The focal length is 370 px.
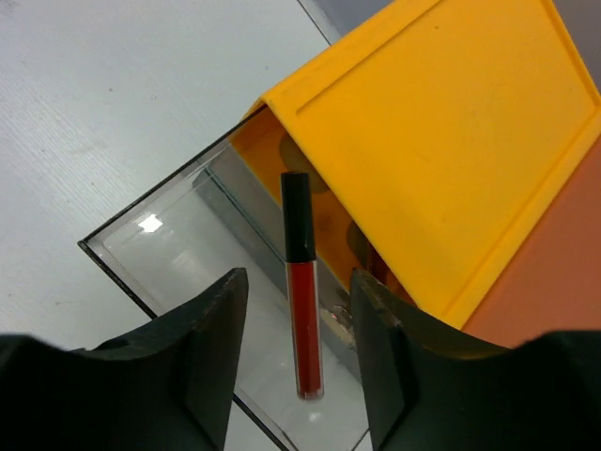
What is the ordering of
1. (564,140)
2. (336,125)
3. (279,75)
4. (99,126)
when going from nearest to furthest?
(336,125), (564,140), (99,126), (279,75)

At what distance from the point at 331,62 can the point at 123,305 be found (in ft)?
0.943

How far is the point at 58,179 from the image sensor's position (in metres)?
0.328

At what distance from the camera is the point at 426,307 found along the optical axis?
0.638 ft

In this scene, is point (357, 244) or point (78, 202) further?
point (78, 202)

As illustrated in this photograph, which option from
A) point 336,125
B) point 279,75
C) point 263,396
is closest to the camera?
point 336,125

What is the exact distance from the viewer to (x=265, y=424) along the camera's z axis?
15.36 inches

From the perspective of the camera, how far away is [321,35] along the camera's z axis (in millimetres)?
454

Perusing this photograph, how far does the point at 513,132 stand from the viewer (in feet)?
0.762

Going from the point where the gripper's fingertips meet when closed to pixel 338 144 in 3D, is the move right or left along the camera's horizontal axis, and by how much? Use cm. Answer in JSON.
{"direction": "right", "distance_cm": 2.0}

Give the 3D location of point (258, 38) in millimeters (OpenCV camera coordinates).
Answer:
(-44, -211, 418)

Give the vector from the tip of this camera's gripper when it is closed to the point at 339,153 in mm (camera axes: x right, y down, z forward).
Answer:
(20, -55, 30)

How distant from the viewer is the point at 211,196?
1.244 ft

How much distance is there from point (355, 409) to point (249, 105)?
37.1cm

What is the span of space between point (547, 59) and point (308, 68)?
0.190m

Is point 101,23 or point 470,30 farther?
point 101,23

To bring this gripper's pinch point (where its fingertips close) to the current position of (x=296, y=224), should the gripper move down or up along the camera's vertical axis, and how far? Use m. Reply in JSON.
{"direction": "up", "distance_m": 0.021}

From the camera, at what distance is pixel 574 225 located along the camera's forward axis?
25.1cm

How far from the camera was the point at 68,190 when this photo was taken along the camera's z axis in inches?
13.03

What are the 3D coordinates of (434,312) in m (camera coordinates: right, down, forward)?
(0.073, 0.047, 0.196)

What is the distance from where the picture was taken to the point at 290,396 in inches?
15.91

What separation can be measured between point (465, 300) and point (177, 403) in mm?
179

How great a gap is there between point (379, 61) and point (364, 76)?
1.4cm

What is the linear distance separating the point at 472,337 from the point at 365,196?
0.370ft

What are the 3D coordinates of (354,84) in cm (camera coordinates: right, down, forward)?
(2.9, -7.0, 18.5)

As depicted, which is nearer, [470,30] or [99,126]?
[470,30]

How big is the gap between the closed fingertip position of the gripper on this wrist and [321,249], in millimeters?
99
